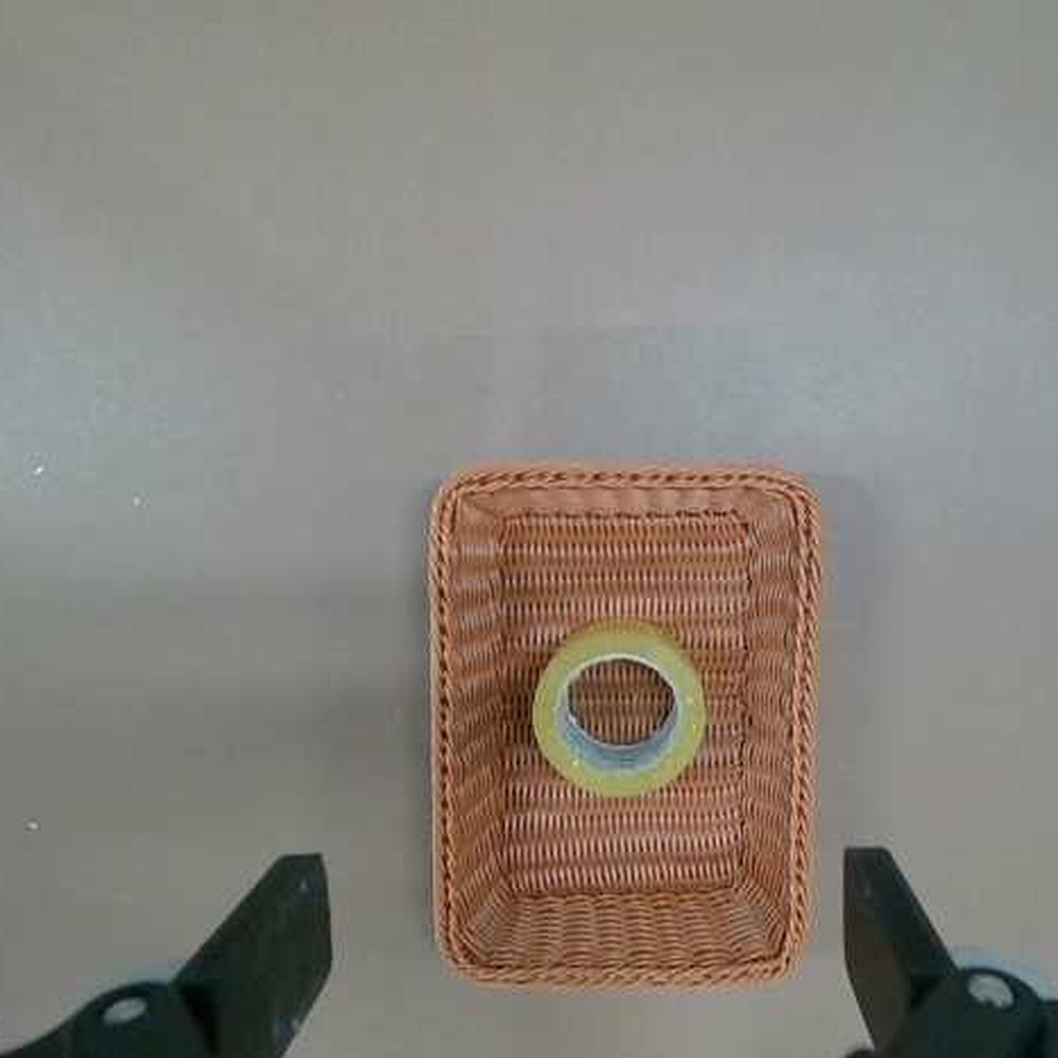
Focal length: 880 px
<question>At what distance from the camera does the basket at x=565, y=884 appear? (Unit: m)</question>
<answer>Seen from the camera, the basket at x=565, y=884 lies at a depth of 0.627 m.</answer>
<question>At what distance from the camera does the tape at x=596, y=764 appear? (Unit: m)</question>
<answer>Seen from the camera, the tape at x=596, y=764 lies at a depth of 0.580 m.</answer>
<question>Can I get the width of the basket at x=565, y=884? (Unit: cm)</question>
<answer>The basket at x=565, y=884 has a width of 24.4 cm.</answer>
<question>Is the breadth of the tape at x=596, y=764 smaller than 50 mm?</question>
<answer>no</answer>
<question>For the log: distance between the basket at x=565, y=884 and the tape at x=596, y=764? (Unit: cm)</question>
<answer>The segment joining the basket at x=565, y=884 and the tape at x=596, y=764 has a length of 11.2 cm.</answer>
